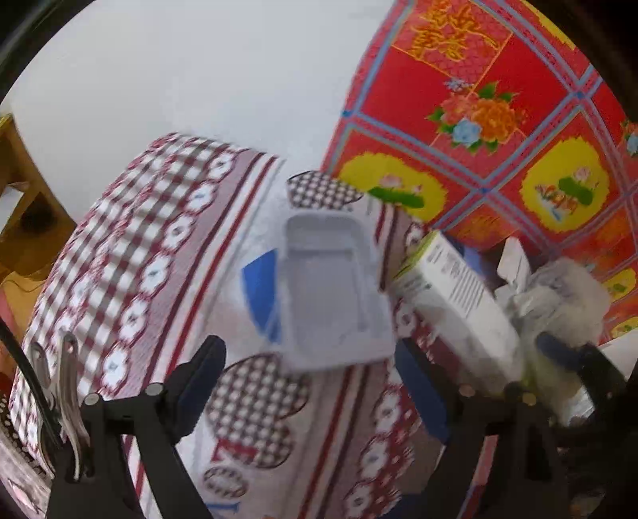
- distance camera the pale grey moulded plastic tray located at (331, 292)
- About 18.7 cm.
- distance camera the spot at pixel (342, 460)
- About 13.6 cm.
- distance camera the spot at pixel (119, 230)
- About 16.3 cm.
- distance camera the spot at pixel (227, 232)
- About 18.7 cm.
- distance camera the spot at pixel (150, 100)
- About 18.5 cm.
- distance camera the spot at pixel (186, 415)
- About 6.4 cm.
